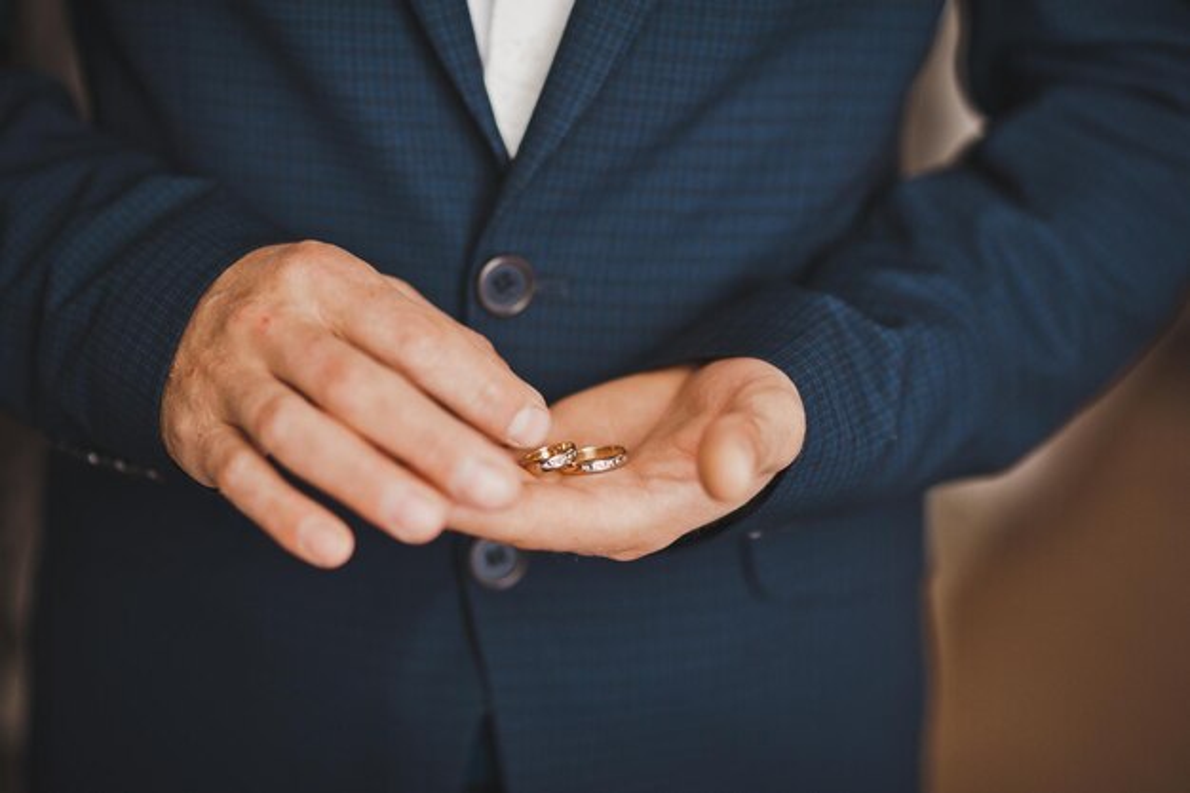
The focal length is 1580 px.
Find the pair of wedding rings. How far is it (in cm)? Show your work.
Position in the image: (575, 459)
Edge pixels: (521, 459), (626, 457)
Size in pixels = √((626 − 521)² + (459 − 457)²) = 105 px
Actual size ≈ 3.7 cm
Depth = focal length × actual size / size in pixels = 1580 × 3.7 / 105 = 55.7 cm
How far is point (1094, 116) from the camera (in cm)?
68.9
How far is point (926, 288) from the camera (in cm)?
65.1
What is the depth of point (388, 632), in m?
0.643
